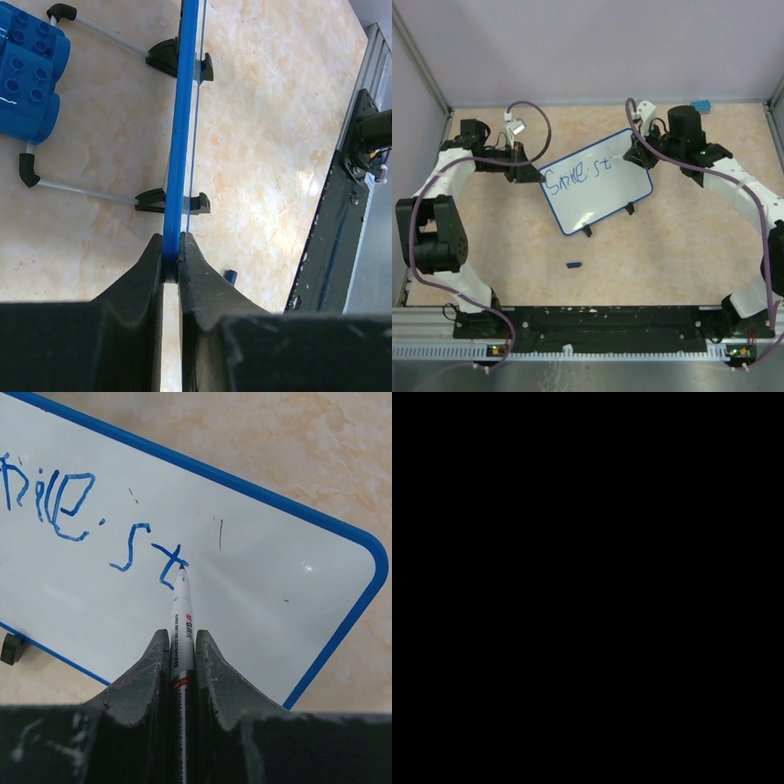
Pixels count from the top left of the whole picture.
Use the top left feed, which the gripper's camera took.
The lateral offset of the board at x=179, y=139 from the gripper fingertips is 2 millimeters right.
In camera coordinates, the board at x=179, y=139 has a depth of 123 millimeters.
